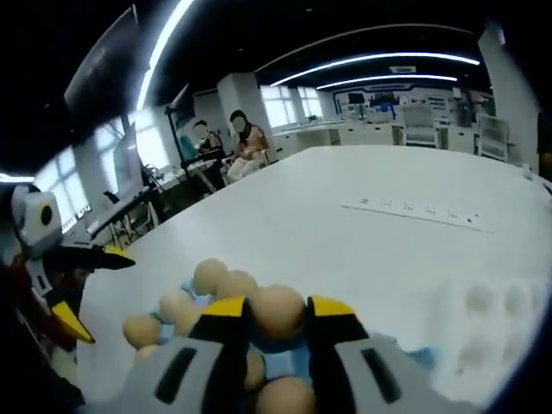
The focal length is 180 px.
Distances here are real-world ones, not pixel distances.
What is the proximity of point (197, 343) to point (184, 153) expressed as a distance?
5.883 feet

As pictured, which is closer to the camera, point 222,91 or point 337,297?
point 337,297

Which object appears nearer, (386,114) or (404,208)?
(404,208)

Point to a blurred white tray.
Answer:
(492, 319)

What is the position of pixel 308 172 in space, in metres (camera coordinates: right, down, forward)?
(0.092, -0.125, 0.542)

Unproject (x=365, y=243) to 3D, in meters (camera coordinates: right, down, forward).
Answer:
(0.112, 0.039, 0.213)

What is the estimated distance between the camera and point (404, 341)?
9.2cm

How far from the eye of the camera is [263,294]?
10.7cm

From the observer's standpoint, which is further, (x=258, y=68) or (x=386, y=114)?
(x=258, y=68)

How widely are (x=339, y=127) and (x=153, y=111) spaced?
4.012m

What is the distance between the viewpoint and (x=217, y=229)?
353 mm

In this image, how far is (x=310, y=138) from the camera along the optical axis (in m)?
3.035

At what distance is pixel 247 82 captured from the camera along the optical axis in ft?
11.232

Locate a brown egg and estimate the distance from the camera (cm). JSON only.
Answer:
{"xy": [277, 310], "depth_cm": 9.6}

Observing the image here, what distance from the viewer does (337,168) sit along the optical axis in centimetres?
51.6

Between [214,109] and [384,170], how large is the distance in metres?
4.843

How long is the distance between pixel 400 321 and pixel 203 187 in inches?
85.49

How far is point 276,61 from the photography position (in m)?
3.193

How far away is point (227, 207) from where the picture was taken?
1.484 feet
